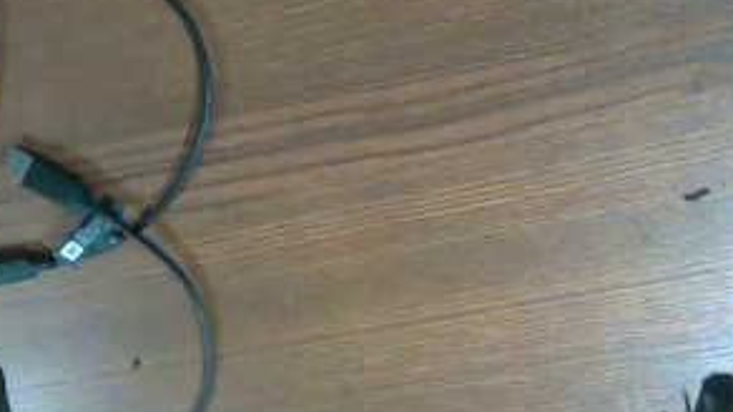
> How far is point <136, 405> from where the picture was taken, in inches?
15.3 in
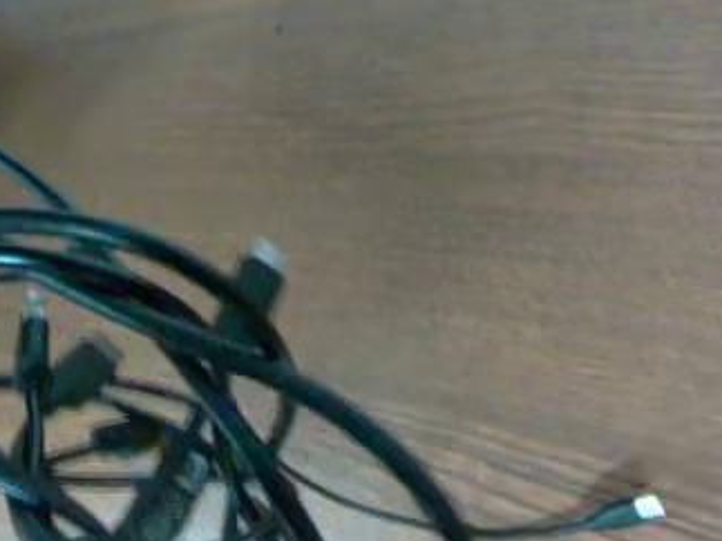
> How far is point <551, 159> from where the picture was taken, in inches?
13.6 in
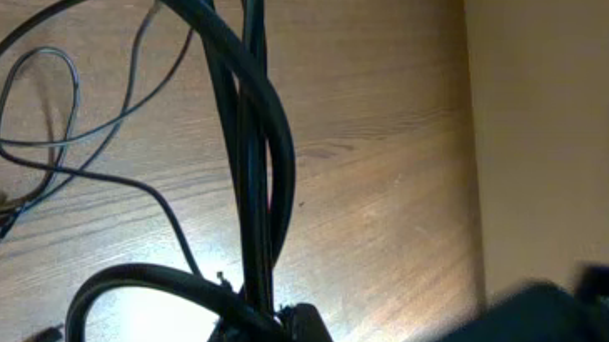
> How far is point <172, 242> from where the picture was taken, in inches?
18.4 in
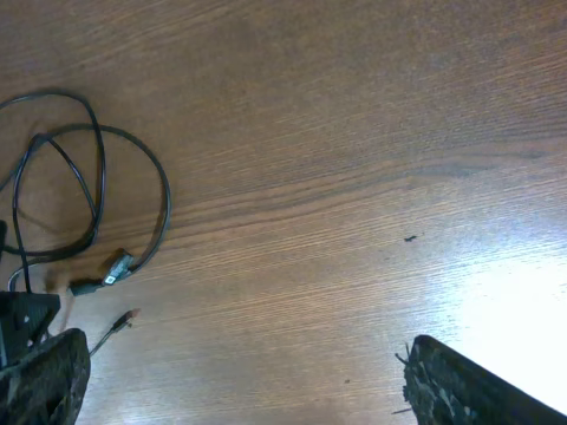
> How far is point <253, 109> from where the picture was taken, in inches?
12.6 in
